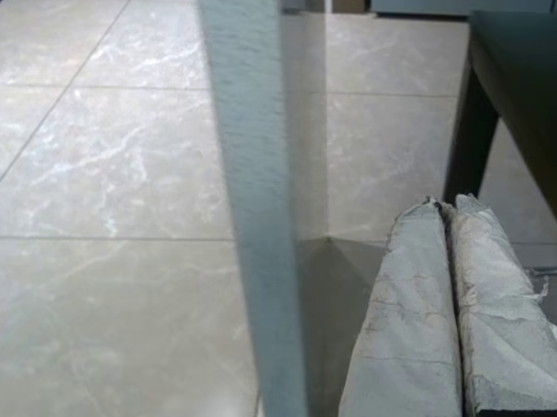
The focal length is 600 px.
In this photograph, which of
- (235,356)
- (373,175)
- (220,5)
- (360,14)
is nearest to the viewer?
(220,5)

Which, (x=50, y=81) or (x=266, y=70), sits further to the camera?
(x=50, y=81)

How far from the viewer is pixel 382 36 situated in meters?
1.835

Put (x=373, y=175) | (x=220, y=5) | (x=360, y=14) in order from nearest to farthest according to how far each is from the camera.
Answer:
(x=220, y=5) < (x=373, y=175) < (x=360, y=14)

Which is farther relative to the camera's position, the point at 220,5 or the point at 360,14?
the point at 360,14

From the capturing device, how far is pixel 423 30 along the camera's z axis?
1853mm

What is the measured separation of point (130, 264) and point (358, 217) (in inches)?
17.35

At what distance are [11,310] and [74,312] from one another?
10.1 centimetres

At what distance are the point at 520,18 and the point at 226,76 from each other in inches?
16.09

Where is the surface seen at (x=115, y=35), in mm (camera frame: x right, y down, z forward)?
(-461, -503, 1902)

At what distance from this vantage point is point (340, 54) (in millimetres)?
1769

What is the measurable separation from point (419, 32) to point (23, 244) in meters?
1.267

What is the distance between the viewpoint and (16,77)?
172.2cm

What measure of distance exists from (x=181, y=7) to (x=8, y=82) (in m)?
0.597

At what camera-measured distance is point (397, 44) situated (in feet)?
5.868

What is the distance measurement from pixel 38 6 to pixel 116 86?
24.23 inches

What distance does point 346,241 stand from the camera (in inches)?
46.04

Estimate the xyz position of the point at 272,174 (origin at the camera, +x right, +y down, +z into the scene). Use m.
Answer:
(-0.001, -0.018, 0.337)

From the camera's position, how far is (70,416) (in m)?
0.897

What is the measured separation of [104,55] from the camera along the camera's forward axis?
71.28 inches

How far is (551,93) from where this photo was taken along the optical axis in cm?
46.8

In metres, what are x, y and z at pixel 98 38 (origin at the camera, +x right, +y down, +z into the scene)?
(-0.504, -0.490, 1.894)

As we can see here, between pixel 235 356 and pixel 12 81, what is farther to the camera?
pixel 12 81
